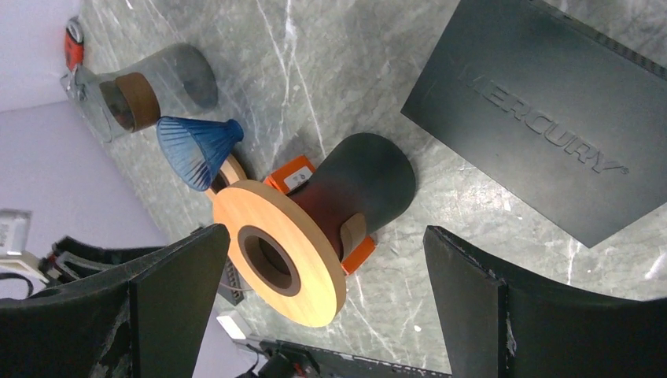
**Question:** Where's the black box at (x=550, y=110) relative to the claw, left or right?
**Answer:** right

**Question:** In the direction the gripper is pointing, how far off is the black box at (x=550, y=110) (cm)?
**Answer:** 8.0

